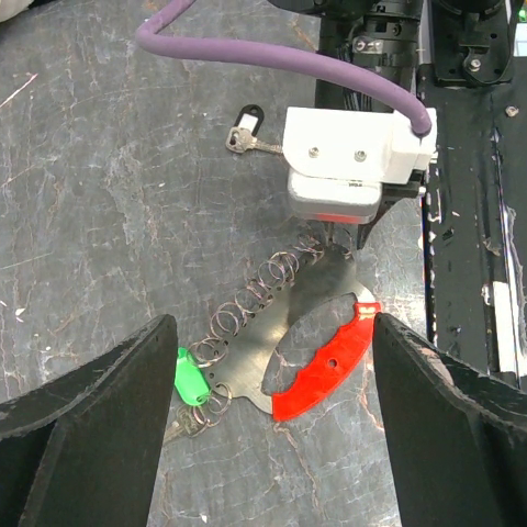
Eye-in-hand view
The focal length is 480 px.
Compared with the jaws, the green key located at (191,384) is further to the left in the image.
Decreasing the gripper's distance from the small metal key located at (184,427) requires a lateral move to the left.
